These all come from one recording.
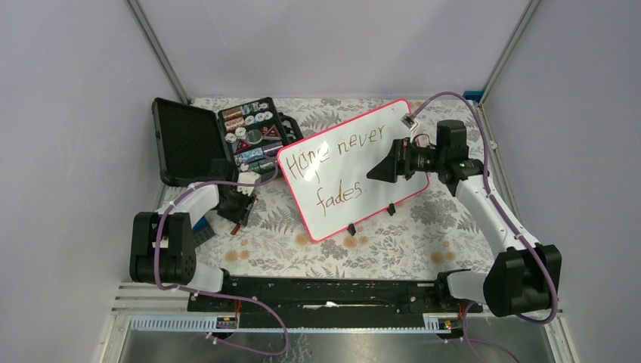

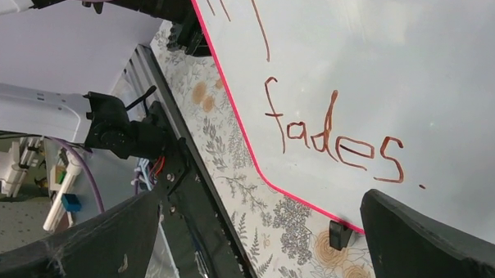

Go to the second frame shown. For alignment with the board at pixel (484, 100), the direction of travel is right.
